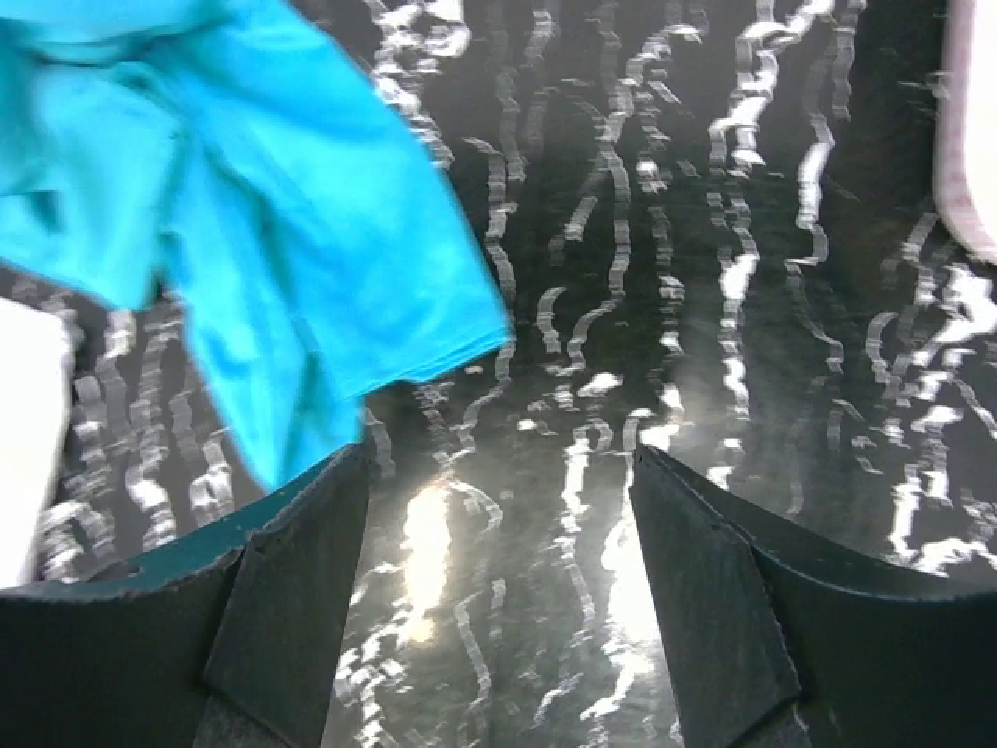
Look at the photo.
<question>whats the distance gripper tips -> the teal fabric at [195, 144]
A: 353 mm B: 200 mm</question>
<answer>A</answer>
